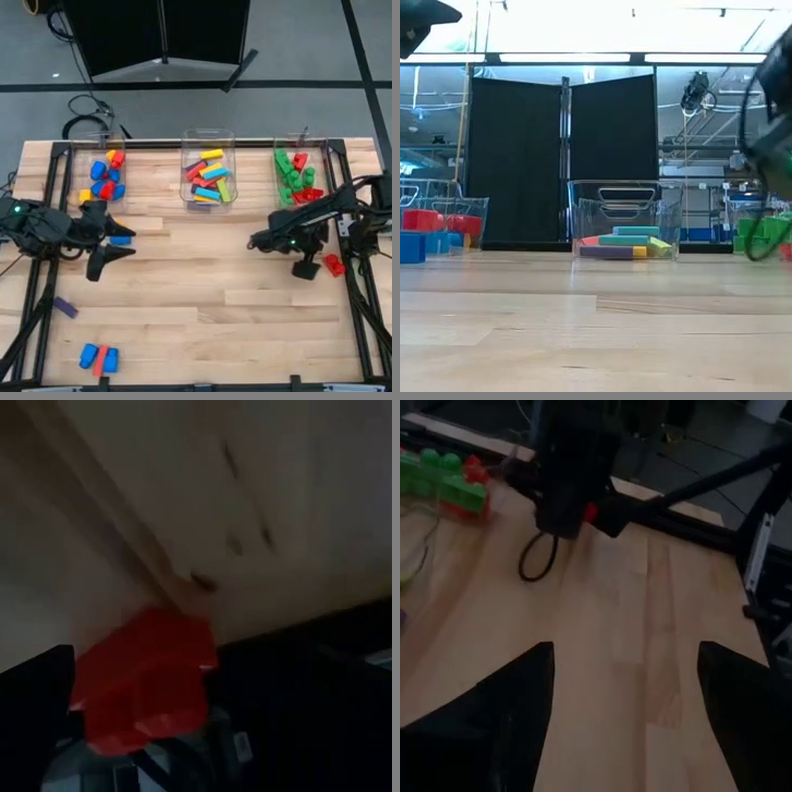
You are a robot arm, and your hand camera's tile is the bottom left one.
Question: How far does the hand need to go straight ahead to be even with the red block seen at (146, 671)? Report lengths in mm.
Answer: About 5mm.

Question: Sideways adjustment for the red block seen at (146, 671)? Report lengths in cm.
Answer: Left by 1.5cm.

